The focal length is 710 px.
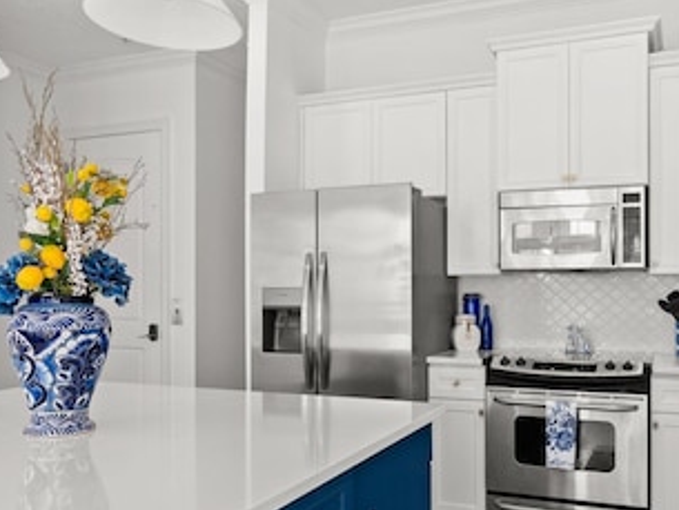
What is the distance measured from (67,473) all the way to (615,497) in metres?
2.57

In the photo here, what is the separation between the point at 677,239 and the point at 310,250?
1.81 metres

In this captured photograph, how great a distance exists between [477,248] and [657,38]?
1.38 metres

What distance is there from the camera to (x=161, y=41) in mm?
2083

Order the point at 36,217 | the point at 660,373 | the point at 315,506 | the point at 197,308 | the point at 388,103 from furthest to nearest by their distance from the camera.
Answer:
1. the point at 197,308
2. the point at 388,103
3. the point at 660,373
4. the point at 36,217
5. the point at 315,506

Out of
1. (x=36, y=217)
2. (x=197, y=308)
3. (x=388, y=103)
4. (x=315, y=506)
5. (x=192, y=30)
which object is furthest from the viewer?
(x=197, y=308)

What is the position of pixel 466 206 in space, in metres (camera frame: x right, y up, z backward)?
(0.69, 0.26, -3.82)

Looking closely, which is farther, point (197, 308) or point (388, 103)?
point (197, 308)

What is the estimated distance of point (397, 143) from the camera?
4007 millimetres

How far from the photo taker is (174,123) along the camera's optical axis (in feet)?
17.0

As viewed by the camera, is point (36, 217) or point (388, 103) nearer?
point (36, 217)

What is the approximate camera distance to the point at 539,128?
3.57 meters

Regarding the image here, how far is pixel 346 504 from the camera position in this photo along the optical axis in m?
1.58

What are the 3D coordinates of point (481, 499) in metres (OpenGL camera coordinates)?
(0.72, -1.24, -3.46)

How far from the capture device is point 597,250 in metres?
3.41

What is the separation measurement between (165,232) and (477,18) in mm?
2546

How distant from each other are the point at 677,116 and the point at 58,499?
316 cm

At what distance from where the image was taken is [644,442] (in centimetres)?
309

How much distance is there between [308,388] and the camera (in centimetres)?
362

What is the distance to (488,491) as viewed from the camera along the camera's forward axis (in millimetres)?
3417

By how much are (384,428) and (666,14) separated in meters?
3.11

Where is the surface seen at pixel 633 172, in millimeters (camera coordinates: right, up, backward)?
(1435, 399, -3387)
